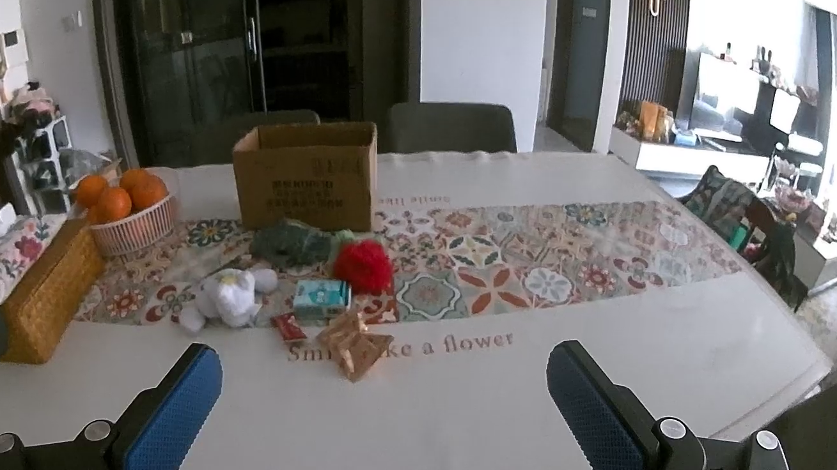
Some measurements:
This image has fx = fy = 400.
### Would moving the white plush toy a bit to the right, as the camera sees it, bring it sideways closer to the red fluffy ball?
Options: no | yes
yes

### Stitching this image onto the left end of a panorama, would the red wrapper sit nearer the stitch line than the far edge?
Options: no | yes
no

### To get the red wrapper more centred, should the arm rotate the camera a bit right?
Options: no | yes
no

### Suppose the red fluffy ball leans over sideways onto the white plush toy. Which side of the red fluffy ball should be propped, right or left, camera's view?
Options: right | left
left

